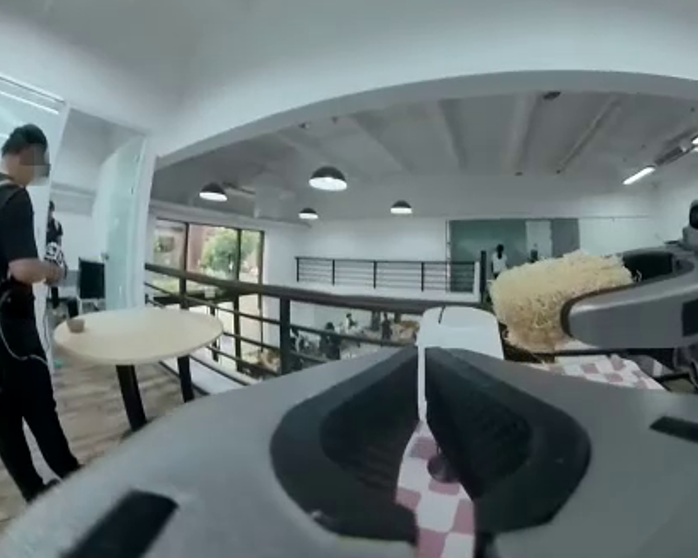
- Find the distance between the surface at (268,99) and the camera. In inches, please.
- Estimated at 64.1 in.
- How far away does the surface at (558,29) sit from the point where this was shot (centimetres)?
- 62.8 cm.
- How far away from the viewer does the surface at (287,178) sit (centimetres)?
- Looks like 644.3 cm.
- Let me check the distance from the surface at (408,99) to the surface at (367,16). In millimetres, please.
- About 728 mm.
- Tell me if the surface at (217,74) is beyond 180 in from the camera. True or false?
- false
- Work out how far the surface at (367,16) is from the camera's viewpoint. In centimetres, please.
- The camera is 117.3 cm from the surface at (367,16).
